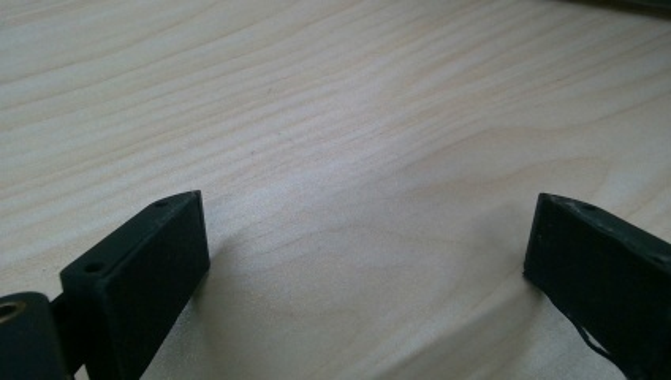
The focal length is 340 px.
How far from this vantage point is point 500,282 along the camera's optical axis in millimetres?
95

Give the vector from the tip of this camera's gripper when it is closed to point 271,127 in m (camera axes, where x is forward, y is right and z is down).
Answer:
(0.007, -0.032, -0.029)

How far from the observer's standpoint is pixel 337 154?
0.376 feet

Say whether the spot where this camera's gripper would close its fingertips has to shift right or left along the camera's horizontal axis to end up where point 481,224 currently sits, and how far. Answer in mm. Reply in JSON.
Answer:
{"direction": "right", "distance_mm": 34}

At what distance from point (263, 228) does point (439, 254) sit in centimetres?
5.2

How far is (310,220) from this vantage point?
104 millimetres

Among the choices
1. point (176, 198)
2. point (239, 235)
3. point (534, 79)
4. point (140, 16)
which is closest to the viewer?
point (176, 198)

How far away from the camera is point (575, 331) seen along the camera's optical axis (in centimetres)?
8.9

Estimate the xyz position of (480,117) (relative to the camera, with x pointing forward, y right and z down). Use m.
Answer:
(0.120, 0.051, -0.025)

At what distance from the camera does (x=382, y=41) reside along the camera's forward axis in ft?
0.45

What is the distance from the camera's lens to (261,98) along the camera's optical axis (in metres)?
0.13

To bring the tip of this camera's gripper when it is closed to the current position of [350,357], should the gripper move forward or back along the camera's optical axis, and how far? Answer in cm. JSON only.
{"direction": "back", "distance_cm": 2.6}

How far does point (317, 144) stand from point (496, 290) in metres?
0.07

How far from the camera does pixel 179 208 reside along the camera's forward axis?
7.8 cm

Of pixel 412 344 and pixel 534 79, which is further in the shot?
pixel 534 79

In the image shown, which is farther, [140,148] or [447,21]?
[447,21]

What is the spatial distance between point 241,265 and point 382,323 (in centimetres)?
4.3

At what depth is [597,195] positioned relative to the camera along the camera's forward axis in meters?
0.11

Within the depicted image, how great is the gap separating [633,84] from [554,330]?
99mm

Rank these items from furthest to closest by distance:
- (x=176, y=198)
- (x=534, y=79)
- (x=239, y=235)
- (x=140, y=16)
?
(x=140, y=16), (x=534, y=79), (x=239, y=235), (x=176, y=198)

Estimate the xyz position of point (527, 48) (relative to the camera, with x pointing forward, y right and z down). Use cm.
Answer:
(13.5, 7.6, -5.6)

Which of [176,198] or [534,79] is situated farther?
[534,79]

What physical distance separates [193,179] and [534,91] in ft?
0.41

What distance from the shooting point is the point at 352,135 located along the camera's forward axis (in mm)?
118

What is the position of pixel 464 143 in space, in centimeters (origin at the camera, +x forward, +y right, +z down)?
(11.6, 4.3, -1.6)

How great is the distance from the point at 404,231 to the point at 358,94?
0.179ft

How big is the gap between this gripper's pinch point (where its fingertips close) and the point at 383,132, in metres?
0.03
